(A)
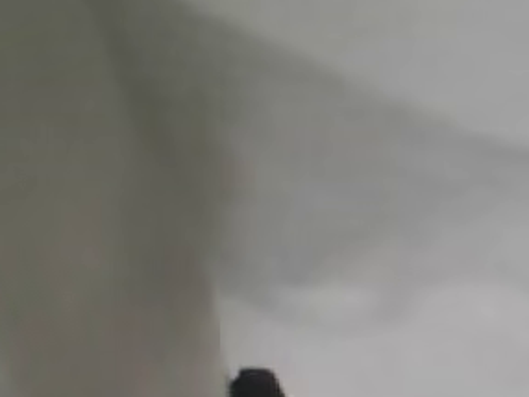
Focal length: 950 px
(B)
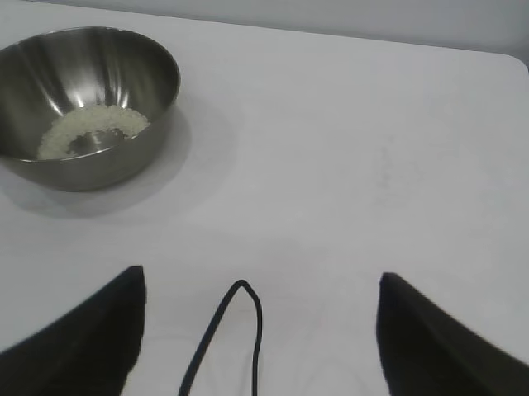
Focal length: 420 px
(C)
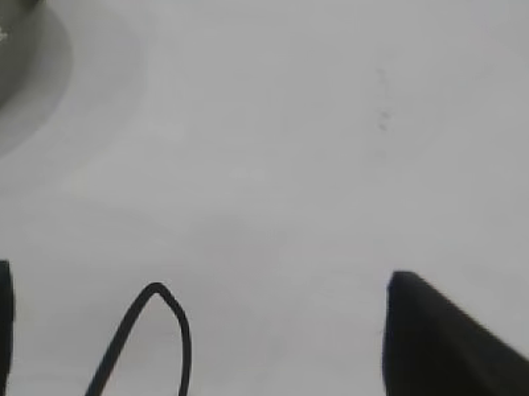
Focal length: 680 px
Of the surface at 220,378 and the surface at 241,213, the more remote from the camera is the surface at 241,213.
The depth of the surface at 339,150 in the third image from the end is 18 centimetres.
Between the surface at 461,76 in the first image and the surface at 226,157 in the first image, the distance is 5 centimetres.
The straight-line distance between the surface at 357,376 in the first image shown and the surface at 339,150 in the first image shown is 5 centimetres.
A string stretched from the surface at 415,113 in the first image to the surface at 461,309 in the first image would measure 4 centimetres.
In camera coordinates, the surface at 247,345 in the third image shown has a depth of 35 centimetres.
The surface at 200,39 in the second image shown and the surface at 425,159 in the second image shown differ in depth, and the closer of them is the surface at 425,159 in the second image shown.
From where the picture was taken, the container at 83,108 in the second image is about 49 centimetres away.
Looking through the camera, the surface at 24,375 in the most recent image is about 33 centimetres away.
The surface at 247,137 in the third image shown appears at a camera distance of 44 centimetres.
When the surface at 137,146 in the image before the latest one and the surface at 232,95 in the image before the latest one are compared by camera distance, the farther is the surface at 232,95 in the image before the latest one.
